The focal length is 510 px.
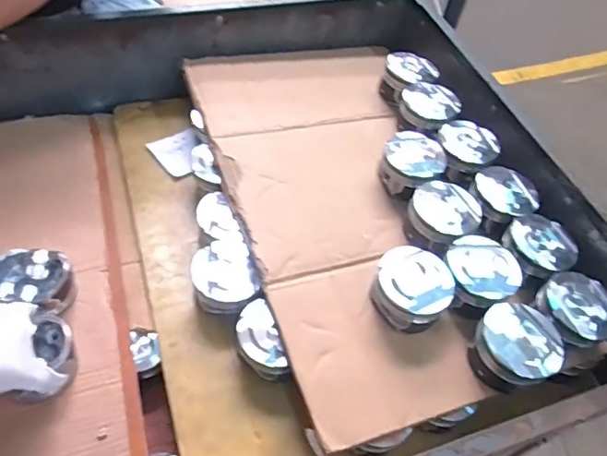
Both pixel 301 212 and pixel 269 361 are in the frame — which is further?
pixel 301 212

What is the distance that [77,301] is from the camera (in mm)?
629

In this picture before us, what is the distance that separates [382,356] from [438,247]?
5.99 inches

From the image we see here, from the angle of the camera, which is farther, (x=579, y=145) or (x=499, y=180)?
(x=579, y=145)

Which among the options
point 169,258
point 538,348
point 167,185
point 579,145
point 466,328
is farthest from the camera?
point 579,145

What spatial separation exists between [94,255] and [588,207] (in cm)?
62.7

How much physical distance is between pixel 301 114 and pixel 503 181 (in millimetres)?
314

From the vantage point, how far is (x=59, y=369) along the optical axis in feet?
1.851

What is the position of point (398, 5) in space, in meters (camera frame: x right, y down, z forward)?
(0.163, -0.384, 0.883)

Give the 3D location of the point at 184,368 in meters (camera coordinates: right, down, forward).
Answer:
(-0.137, 0.163, 0.594)

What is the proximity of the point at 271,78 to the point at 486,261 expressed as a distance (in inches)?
17.66

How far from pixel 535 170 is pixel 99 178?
2.012ft

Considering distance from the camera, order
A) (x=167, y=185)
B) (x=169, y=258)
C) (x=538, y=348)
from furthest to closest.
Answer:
1. (x=167, y=185)
2. (x=169, y=258)
3. (x=538, y=348)

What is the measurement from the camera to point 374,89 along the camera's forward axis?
839mm

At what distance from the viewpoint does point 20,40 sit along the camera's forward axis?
736mm

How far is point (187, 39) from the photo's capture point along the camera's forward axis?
0.826 m

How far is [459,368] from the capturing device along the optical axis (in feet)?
1.866

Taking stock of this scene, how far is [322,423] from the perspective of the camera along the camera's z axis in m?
0.514

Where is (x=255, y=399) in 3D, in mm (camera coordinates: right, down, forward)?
(-55, 196, 588)

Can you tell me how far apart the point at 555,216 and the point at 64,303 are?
0.624 meters

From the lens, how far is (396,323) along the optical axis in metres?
0.569

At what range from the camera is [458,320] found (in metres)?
0.595

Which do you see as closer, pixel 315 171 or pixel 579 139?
pixel 315 171
